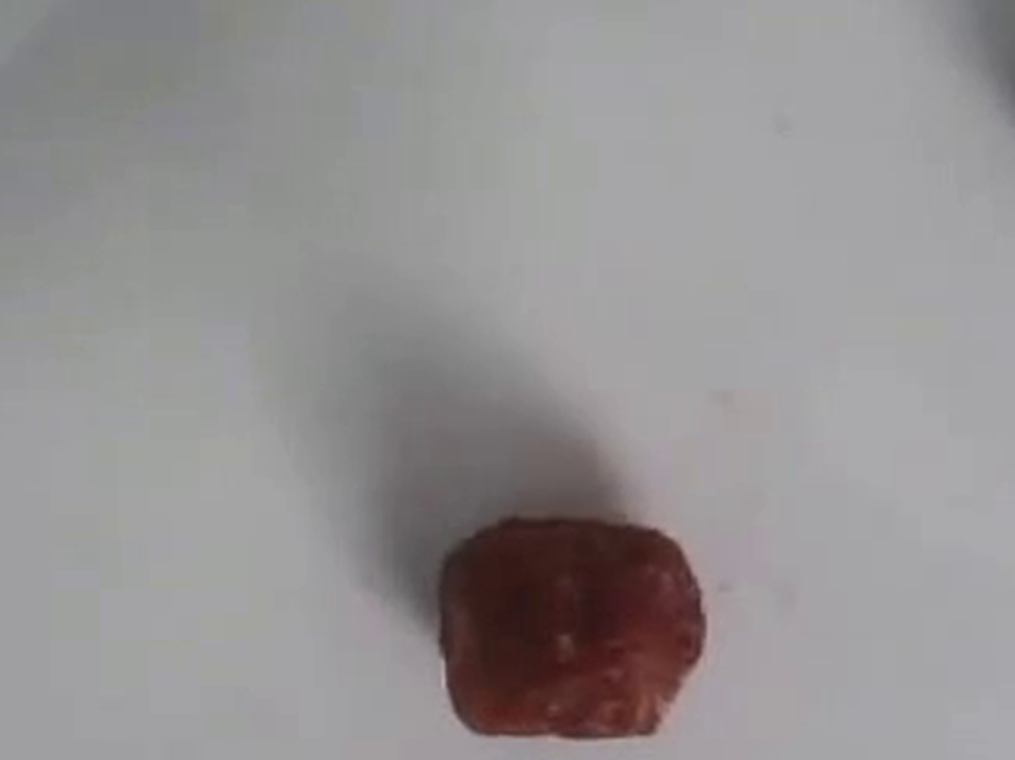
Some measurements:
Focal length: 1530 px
* **measured depth of the wrinkled reddish-brown date at 571,621:** 16 cm
* **the wrinkled reddish-brown date at 571,621 width (real):** 3 cm
